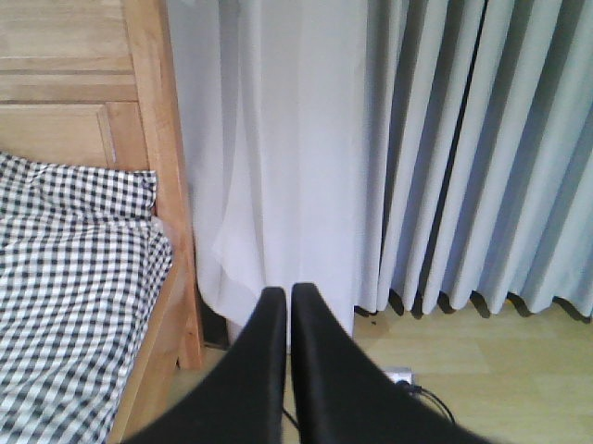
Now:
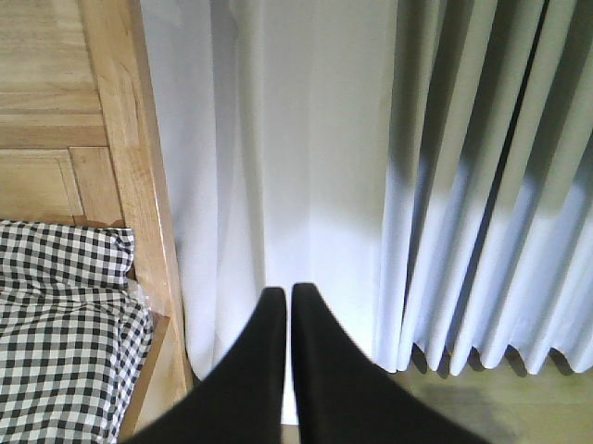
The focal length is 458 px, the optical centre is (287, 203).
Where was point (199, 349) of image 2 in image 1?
[208, 281]
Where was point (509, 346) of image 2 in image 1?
[473, 291]
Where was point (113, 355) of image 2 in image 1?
[145, 259]
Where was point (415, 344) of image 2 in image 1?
[392, 289]
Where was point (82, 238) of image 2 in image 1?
[114, 178]
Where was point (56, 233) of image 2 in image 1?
[94, 174]
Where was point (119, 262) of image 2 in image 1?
[144, 198]
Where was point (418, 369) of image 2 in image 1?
[395, 311]
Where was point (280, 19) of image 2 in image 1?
[274, 0]
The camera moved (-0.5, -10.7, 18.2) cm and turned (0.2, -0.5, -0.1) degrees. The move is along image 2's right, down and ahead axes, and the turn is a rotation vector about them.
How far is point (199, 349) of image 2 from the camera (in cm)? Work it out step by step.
Same point in image 1: (208, 281)
Lens distortion: small
Corrected for the turn = (208, 281) rotated by (-0.2, 0.5, 0.1) degrees = (212, 282)
Shift in y = 282 − 349 = -67 px
Pixels from centre = 282 − 203 = 79 px
Depth = (focal length × move down − pixels from centre × move ahead) / shift = (458 × (-10.7) − 79 × 18.2) / (-67) = (-4900.6 − 1437.8) / (-67) = -6338.4 / (-67) = 94.6 cm
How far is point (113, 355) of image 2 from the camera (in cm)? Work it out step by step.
Same point in image 1: (145, 259)
Lens distortion: small
Corrected for the turn = (145, 259) rotated by (-0.2, 0.5, 0.1) degrees = (149, 260)
Shift in y = 260 − 355 = -95 px
Pixels from centre = 260 − 203 = 57 px
Depth = (focal length × move down − pixels from centre × move ahead) / shift = (458 × (-10.7) − 57 × 18.2) / (-95) = (-4900.6 − 1037.4) / (-95) = -5938 / (-95) = 62.5 cm
